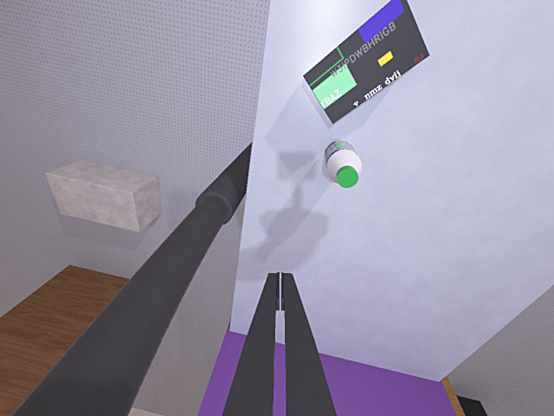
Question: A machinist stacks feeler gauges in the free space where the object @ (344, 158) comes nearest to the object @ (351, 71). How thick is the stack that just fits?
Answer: 1.5 inches.

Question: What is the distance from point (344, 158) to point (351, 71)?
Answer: 4.8 inches.

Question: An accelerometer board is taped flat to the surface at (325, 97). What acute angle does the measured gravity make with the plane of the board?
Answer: 90°.

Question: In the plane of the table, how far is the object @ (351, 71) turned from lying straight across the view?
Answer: 38°.

